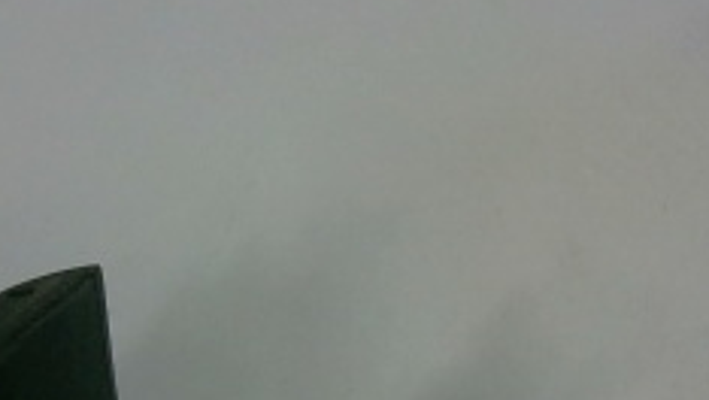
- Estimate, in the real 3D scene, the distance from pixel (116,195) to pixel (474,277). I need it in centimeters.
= 12
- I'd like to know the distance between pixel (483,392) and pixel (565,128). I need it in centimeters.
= 11
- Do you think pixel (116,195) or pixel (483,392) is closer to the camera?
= pixel (483,392)
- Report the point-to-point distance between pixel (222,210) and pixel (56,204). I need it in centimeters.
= 5
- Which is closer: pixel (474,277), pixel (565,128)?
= pixel (474,277)
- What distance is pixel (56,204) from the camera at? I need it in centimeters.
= 22
